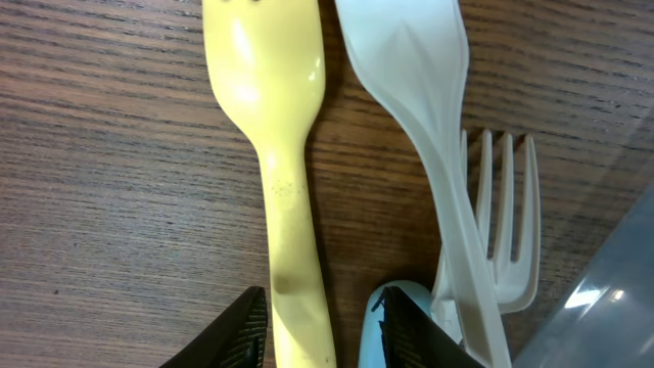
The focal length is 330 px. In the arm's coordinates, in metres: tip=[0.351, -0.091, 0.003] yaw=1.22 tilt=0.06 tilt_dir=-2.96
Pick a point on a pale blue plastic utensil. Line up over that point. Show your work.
Pale blue plastic utensil: at (374, 343)
Where the gripper would land: (325, 287)
Error right in the image ≈ 0.017 m
Error up in the image ≈ -0.024 m
Image right, in the arm's axes = (cos(yaw), sin(yaw)) = (cos(1.22), sin(1.22)) = (0.344, 0.939)
Image up, in the arm's axes = (-sin(yaw), cos(yaw)) = (-0.939, 0.344)
Move = error right · image right + error up · image up = 0.017 · (0.344, 0.939) + (-0.024) · (-0.939, 0.344) = (0.028, 0.008) m
New position = tip + move = (0.351, -0.091) + (0.028, 0.008) = (0.379, -0.083) m
Length of the move = √(0.028² + 0.008²) = 0.029 m
Lined up before moving (within 0.02 m)? 0.029 ≥ 0.02, so no
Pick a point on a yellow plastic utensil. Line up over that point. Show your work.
Yellow plastic utensil: at (289, 175)
Where the gripper would land: (325, 287)
Error right in the image ≈ -0.010 m
Error up in the image ≈ 0.036 m
Image right, in the arm's axes = (cos(yaw), sin(yaw)) = (cos(1.22), sin(1.22)) = (0.344, 0.939)
Image up, in the arm's axes = (-sin(yaw), cos(yaw)) = (-0.939, 0.344)
Move = error right · image right + error up · image up = -0.010 · (0.344, 0.939) + 0.036 · (-0.939, 0.344) = (-0.037, 0.003) m
New position = tip + move = (0.351, -0.091) + (-0.037, 0.003) = (0.314, -0.088) m
Length of the move = √((-0.037)² + 0.003²) = 0.037 m
Lined up before moving (within 0.02 m)? 0.037 ≥ 0.02, so no
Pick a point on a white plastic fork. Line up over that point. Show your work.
White plastic fork: at (429, 122)
Where the gripper would land: (325, 287)
Error right in the image ≈ 0.026 m
Error up in the image ≈ 0.051 m
Image right, in the arm's axes = (cos(yaw), sin(yaw)) = (cos(1.22), sin(1.22)) = (0.344, 0.939)
Image up, in the arm's axes = (-sin(yaw), cos(yaw)) = (-0.939, 0.344)
Move = error right · image right + error up · image up = 0.026 · (0.344, 0.939) + 0.051 · (-0.939, 0.344) = (-0.039, 0.042) m
New position = tip + move = (0.351, -0.091) + (-0.039, 0.042) = (0.312, -0.049) m
Length of the move = √((-0.039)² + 0.042²) = 0.057 m
Lined up before moving (within 0.02 m)? 0.057 ≥ 0.02, so no
